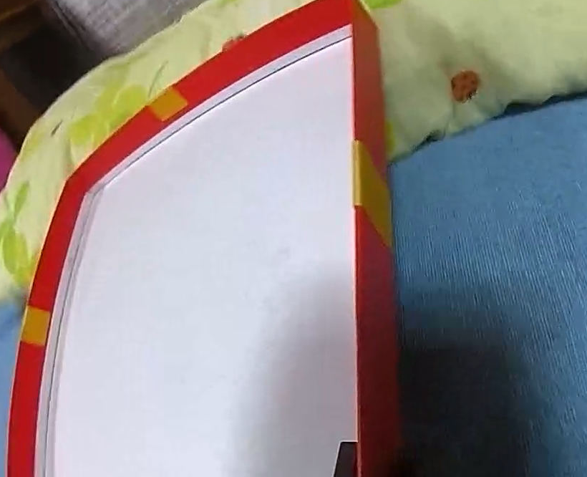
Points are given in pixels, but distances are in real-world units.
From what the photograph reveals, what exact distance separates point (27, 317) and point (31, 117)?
734 mm

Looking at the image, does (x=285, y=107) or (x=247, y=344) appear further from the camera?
(x=285, y=107)

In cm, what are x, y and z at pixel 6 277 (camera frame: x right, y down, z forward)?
(-30.1, 2.0, 38.9)

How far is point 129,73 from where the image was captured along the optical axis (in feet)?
1.092

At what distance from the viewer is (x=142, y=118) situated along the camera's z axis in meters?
0.289

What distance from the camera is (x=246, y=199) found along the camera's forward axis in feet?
0.673

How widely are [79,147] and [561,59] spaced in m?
0.355

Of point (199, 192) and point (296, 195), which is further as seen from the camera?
point (199, 192)

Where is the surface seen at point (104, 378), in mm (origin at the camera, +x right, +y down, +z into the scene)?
(-105, 69, 216)

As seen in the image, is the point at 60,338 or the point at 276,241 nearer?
the point at 276,241

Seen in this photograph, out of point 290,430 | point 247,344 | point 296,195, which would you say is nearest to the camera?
point 290,430

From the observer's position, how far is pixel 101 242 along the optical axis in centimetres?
28.9

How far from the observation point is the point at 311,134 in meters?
0.202

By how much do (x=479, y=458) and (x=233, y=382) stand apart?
9.3 cm

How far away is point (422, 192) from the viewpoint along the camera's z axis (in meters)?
0.213

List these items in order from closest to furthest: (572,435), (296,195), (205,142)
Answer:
(572,435), (296,195), (205,142)

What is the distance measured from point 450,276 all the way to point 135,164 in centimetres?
24.2

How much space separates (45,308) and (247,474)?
230 millimetres

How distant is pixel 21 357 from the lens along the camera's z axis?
0.261m

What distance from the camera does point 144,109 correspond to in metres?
0.284

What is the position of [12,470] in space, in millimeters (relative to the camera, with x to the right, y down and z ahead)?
(-197, 134, 220)

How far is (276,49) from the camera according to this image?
242 millimetres

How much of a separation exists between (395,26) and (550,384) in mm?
188
